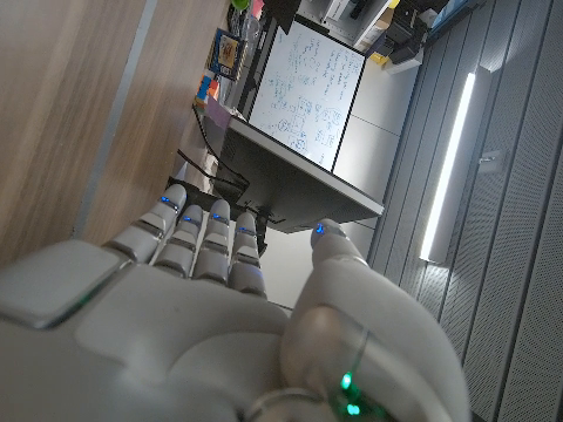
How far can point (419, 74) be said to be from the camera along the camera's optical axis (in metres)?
2.589

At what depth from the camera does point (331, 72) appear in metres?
2.064

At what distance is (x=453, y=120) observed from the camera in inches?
79.37

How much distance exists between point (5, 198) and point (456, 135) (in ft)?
6.949

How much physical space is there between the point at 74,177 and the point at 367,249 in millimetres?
2488

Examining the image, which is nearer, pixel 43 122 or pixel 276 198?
pixel 43 122

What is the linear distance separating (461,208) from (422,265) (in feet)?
1.371

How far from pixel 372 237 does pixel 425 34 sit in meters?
1.608

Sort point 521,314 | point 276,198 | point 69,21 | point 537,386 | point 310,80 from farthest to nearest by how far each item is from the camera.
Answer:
1. point 310,80
2. point 521,314
3. point 537,386
4. point 276,198
5. point 69,21

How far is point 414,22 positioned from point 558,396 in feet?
7.599

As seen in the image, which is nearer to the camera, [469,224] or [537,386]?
[537,386]

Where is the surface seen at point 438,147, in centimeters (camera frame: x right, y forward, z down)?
(117.8, 207.9, -44.5)

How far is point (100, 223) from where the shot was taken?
0.241m

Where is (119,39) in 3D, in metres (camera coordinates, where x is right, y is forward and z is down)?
(-0.122, 0.188, -0.119)

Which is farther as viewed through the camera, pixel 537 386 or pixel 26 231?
pixel 537 386

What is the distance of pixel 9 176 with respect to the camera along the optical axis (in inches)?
4.92

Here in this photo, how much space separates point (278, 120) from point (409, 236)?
1.289 meters

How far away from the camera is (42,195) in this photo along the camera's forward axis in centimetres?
15.3

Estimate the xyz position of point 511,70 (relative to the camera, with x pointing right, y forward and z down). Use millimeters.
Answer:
(1379, 1696, -778)

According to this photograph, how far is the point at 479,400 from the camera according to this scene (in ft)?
4.315

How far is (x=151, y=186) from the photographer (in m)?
0.373

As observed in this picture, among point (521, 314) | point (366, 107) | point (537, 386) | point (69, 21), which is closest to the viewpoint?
point (69, 21)

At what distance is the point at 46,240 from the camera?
16.8 cm
